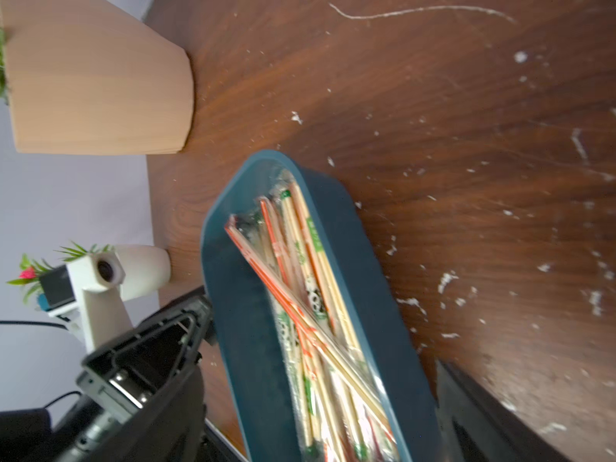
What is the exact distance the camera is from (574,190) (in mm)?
127

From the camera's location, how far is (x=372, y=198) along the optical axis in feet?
0.66

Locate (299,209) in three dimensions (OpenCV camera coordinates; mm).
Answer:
(-7, -17, 217)

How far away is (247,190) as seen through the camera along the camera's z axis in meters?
0.22

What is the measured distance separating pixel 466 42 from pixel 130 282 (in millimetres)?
550

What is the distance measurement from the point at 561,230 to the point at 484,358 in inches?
3.09

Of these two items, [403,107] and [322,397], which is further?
[322,397]

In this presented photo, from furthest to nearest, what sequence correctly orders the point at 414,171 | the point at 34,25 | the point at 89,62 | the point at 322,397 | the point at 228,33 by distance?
the point at 228,33 → the point at 89,62 → the point at 34,25 → the point at 322,397 → the point at 414,171

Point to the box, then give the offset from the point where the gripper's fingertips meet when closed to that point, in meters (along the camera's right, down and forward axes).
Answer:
(245, 320), offset (-0.064, 0.028, 0.153)

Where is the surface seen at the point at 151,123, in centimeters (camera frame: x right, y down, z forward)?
(-21.8, -14.0, 36.1)

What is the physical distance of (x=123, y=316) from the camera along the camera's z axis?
0.780ft

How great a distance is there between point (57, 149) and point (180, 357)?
0.997 feet

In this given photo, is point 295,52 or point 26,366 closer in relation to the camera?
point 295,52

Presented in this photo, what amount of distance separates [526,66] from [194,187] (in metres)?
0.42

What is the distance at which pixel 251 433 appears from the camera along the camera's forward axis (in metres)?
0.21

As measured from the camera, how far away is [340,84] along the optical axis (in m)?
0.22

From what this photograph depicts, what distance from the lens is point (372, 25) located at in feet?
0.66

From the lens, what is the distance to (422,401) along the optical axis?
151 millimetres
